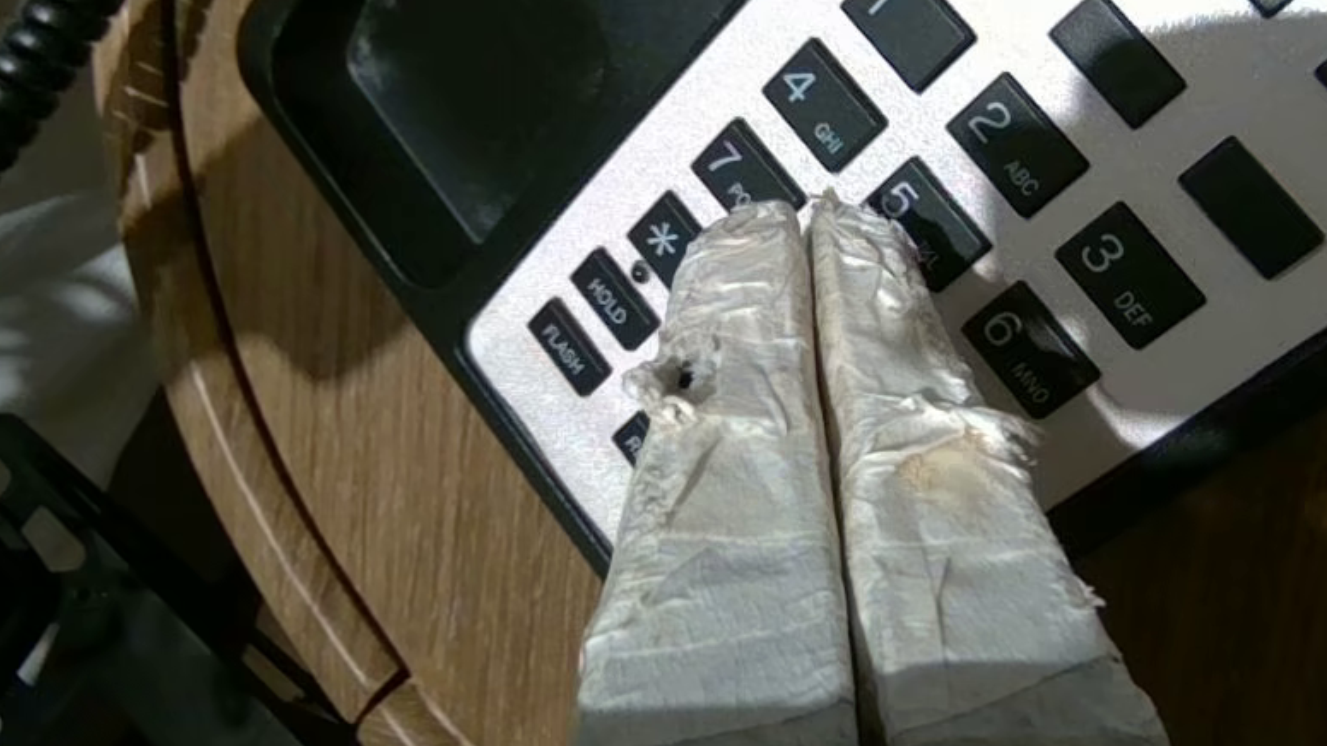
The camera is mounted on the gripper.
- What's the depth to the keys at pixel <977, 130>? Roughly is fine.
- ~13 cm
